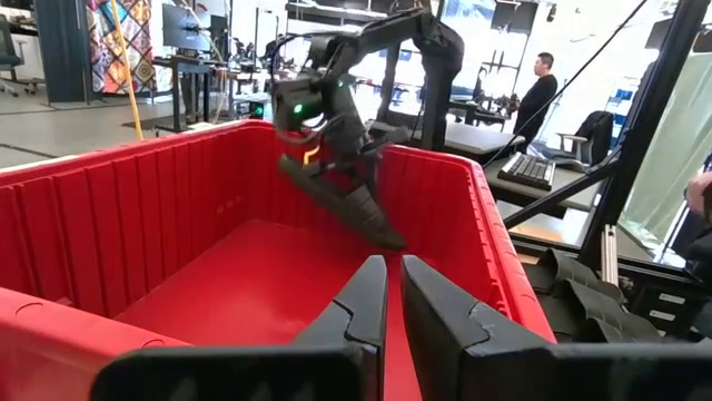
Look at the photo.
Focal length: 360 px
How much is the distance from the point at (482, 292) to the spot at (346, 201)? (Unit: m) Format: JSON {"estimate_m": 0.302}
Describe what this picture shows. A black robot arm reaches into a big red plastic bin, with gripper jaws in the foreground and a workspace with desks, chairs and a person in black behind it.
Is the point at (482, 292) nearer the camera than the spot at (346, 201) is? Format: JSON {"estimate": true}
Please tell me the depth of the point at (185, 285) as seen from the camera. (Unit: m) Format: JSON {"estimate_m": 0.485}
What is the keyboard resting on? The keyboard is on a desk.
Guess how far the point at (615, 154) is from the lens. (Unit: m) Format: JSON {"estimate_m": 0.707}
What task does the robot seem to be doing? A robot arm seems to be reaching into a bin, perhaps to pick up or put down a dark object.
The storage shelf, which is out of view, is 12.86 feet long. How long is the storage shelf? 12.86 feet
